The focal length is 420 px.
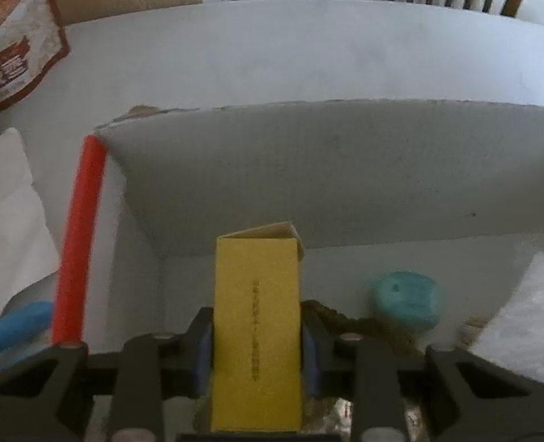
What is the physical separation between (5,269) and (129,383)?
0.658ft

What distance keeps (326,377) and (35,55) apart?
336mm

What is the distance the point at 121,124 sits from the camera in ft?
0.47

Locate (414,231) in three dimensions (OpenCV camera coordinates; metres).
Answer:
(0.078, 0.006, 0.222)

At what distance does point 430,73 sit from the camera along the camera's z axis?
0.30m

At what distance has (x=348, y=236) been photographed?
0.733 ft

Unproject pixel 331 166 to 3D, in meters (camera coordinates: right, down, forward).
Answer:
(0.025, -0.023, 0.173)

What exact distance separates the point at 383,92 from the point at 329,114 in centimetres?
16.6

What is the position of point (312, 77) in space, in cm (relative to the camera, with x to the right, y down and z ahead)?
(3.0, -10.6, 30.1)

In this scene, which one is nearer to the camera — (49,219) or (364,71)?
(49,219)

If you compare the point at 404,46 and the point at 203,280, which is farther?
the point at 404,46

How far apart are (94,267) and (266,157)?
0.08 m

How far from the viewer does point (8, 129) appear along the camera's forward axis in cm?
27.6

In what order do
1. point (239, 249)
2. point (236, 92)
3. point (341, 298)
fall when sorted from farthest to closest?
1. point (236, 92)
2. point (341, 298)
3. point (239, 249)

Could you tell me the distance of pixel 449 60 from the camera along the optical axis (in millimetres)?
314

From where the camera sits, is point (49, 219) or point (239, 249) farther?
point (49, 219)

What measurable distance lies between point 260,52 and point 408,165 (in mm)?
190

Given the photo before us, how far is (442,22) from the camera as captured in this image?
342mm

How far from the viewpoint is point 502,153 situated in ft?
0.55

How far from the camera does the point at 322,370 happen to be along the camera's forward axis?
0.309 feet

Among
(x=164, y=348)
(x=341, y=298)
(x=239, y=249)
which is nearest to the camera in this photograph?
(x=164, y=348)

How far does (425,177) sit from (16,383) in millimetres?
174

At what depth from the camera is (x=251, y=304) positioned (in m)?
0.13
